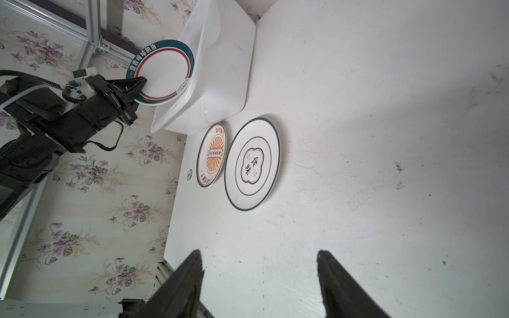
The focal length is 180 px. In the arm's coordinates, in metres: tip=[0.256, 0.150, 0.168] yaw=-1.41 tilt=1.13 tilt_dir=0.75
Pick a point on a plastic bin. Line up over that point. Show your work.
Plastic bin: pixel (218, 33)
Spot straight below the gripper: (369, 245)
Gap right in the picture ≈ -0.175 m
Gap up in the picture ≈ 0.393 m
Picture right, in the arm's axes = (cos(yaw), sin(yaw)) = (cos(-1.41), sin(-1.41)) = (0.160, -0.987)
Picture up, in the arm's axes = (-sin(yaw), cos(yaw)) = (0.987, 0.160)
Move = gap right · picture right + gap up · picture up = -0.175 · (0.160, -0.987) + 0.393 · (0.987, 0.160) = (0.360, 0.236) m
New position = tip + move = (0.256, 0.150) + (0.360, 0.236) = (0.616, 0.386) m
Length of the move = √(0.360² + 0.236²) = 0.430 m
Lined up to begin with (within 0.02 m)? 0.430 ≥ 0.02, so no
